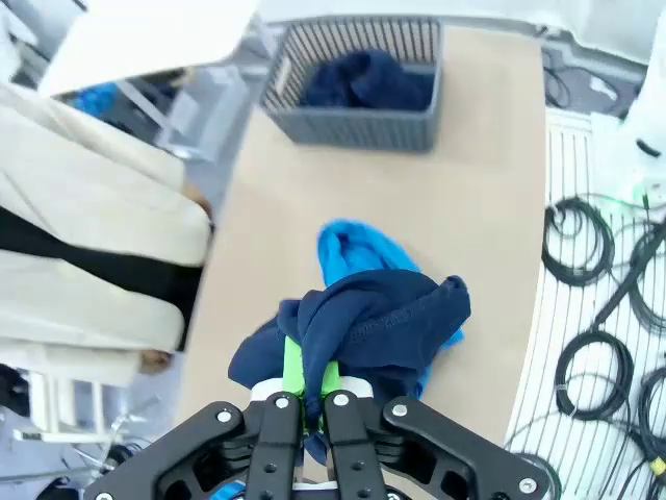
depth of the point at (28,261)
I need it in m.
Answer: 0.501 metres
How much more distant from the viewpoint is the point at (259,217) than the point at (483,413)? I need it in m.
Answer: 0.192 metres
What distance is the point at (348,211) from the camera at? I need it in m.
Answer: 0.656 metres
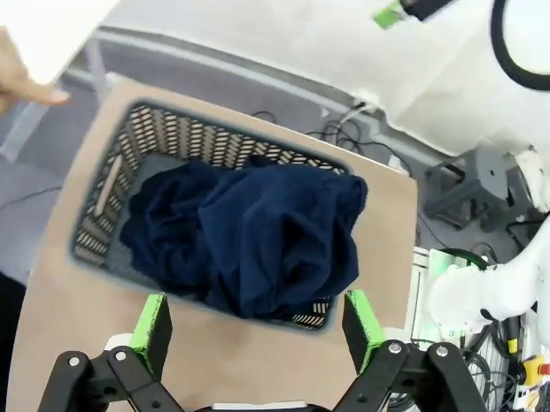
depth of the point at (61,162)
I need it in m.
Answer: 1.249 metres
How much more distant from the viewpoint is the point at (57,156) than the point at (115,134)? I need it in m.
Answer: 0.903 metres
What distance is the point at (387,8) from the camera at? I need it in m.
Answer: 0.289 metres
